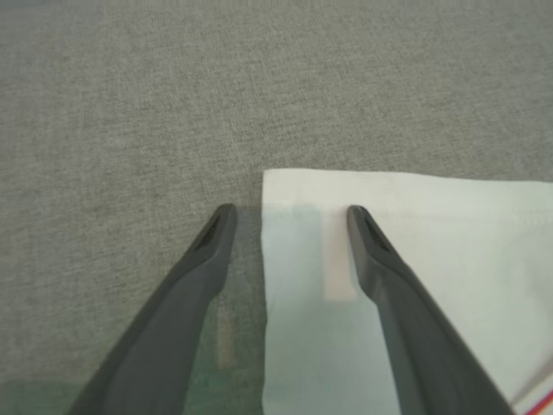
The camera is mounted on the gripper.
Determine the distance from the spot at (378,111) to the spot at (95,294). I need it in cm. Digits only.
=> 12.5
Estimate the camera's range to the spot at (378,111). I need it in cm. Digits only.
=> 11.5
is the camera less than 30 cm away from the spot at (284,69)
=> yes
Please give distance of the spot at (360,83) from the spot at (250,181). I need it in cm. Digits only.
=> 6.5
